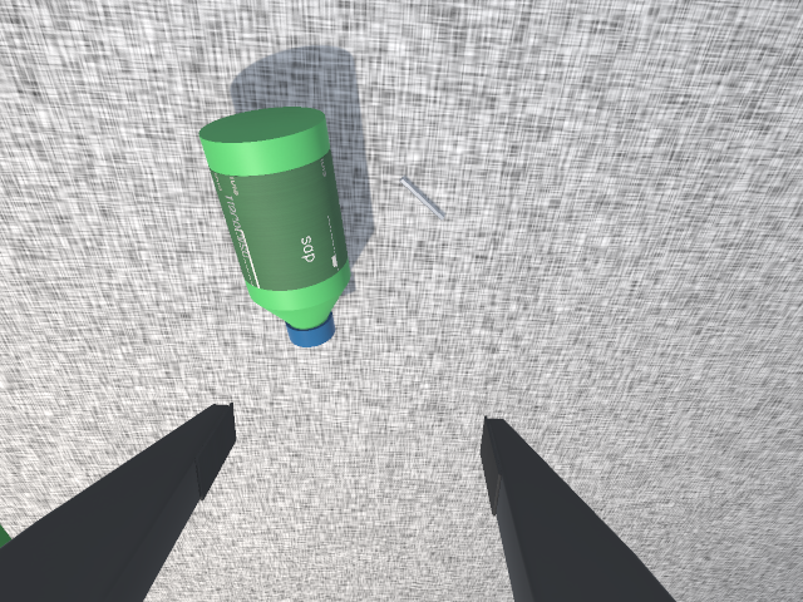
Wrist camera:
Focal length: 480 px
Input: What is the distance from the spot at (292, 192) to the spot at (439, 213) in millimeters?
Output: 101
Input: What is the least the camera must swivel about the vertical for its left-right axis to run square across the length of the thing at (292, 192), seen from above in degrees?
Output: 1
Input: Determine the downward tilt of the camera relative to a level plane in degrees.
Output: 55
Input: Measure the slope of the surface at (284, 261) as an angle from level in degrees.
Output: 4
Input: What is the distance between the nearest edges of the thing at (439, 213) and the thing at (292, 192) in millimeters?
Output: 40
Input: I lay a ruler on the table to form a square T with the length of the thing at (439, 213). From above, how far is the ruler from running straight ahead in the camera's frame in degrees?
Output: 45
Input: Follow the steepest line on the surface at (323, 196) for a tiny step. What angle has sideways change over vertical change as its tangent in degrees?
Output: 32
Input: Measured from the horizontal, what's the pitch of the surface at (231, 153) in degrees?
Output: 19
